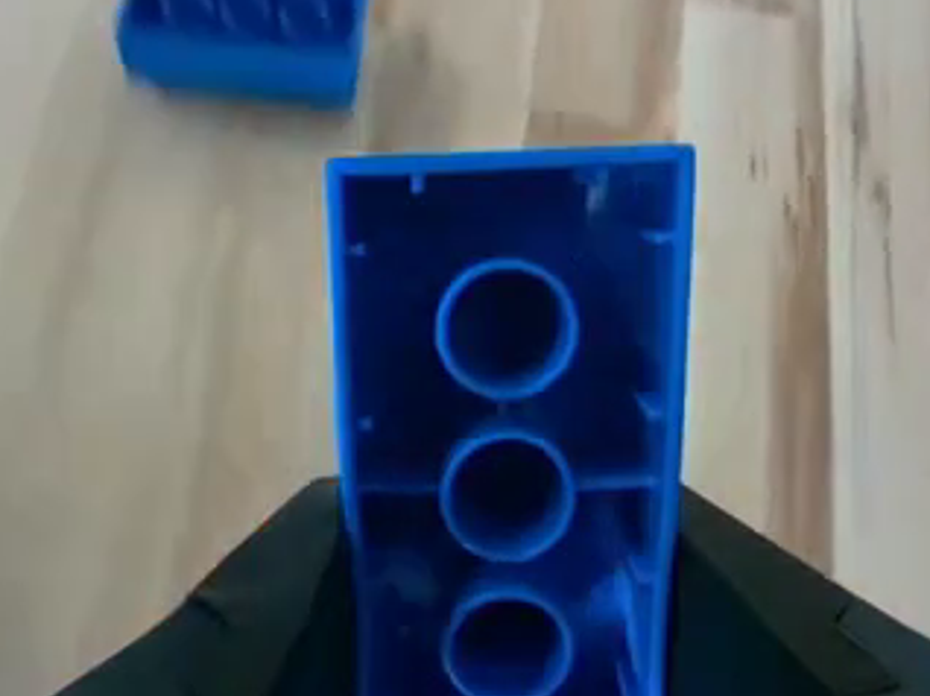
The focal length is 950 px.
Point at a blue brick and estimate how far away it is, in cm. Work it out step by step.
Pixel: (238, 21)
Endpoints: (122, 9), (360, 37)
Span in pixels = √((360 − 122)² + (37 − 9)²) = 240 px
True span ≈ 6.3 cm
Distance = focal length × true span ÷ span in pixels = 950 × 6.3 ÷ 240 = 24.9 cm
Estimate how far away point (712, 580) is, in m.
0.080
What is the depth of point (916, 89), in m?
0.283
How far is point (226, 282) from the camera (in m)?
0.247
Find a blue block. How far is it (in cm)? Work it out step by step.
Pixel: (510, 252)
Endpoints: (343, 476), (677, 476)
Span in pixels = 677 − 343 = 334 px
True span ≈ 3.1 cm
Distance = focal length × true span ÷ span in pixels = 950 × 3.1 ÷ 334 = 8.8 cm
